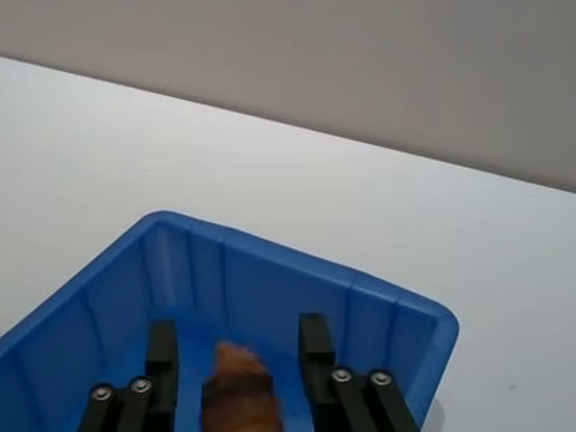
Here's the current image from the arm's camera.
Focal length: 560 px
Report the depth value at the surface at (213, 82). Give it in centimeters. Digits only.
58.6
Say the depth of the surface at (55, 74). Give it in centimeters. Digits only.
64.7
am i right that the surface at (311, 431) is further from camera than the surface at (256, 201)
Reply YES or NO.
NO
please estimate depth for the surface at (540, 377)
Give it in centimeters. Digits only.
33.3
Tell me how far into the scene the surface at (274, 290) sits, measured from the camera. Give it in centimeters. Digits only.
30.3
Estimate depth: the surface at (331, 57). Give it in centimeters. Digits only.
51.3
